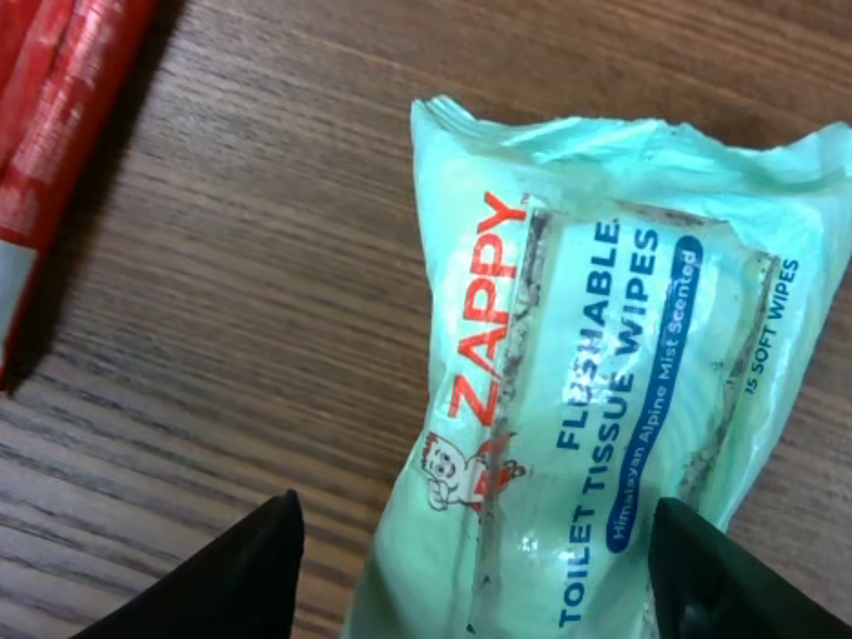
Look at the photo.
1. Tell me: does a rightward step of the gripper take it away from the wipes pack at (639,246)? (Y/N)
N.
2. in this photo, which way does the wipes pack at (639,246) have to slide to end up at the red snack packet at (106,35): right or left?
Left.
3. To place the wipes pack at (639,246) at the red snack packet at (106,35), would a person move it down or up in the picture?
Up.
